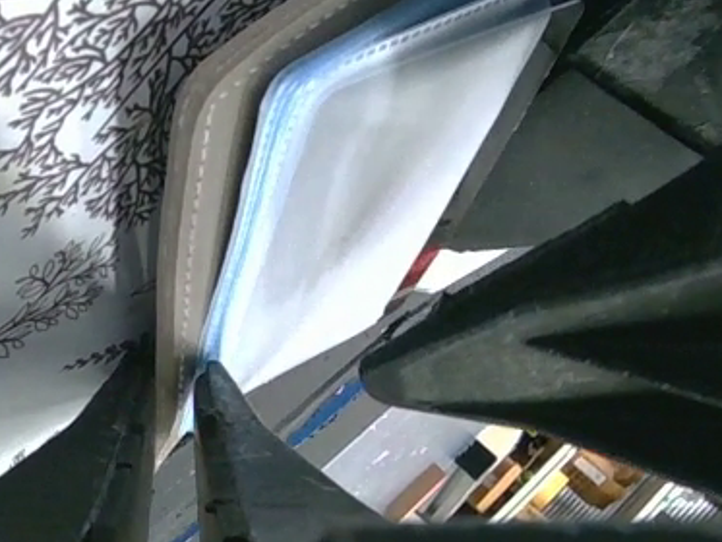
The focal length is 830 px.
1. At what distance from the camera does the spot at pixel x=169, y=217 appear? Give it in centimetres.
I'd say 11cm.
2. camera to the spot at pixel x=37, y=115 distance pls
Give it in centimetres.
Looks like 8cm.
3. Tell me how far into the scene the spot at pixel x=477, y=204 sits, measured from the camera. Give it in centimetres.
Roughly 17cm.
